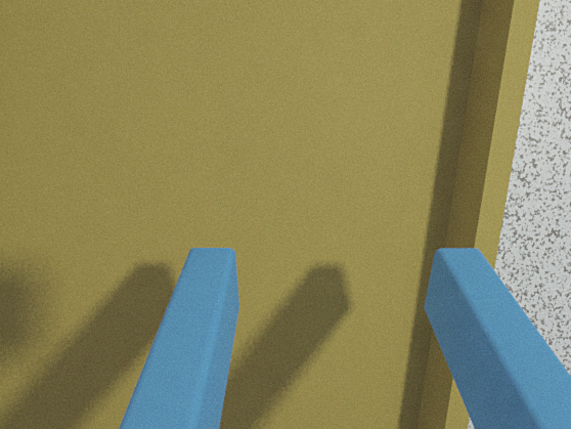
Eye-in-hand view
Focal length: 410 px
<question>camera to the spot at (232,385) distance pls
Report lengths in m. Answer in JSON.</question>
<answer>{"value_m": 0.14}</answer>
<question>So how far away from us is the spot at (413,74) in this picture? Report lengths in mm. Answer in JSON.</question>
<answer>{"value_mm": 134}</answer>
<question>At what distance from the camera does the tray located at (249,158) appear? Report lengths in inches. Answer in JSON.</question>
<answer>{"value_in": 5}</answer>
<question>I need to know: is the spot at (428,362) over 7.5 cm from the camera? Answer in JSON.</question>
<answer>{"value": true}</answer>
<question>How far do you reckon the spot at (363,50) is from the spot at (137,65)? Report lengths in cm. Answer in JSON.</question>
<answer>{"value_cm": 7}</answer>
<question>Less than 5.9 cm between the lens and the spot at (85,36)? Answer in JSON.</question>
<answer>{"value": false}</answer>
